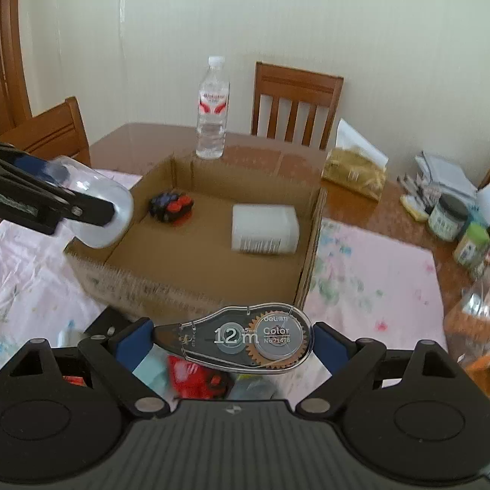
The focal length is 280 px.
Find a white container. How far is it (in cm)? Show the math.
Pixel: (262, 228)
Opposite edges: (232, 228), (299, 230)
Apparent span = √((299 - 232)² + (230 - 228)²) = 67 px
Actual span ≈ 8.2 cm
Depth = focal length × actual span / apparent span = 280 × 8.2 / 67 = 34.3 cm
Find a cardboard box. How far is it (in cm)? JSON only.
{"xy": [166, 273], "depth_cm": 33.5}
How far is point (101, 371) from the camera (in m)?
0.068
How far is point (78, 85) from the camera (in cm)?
128.4
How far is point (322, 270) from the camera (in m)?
0.372
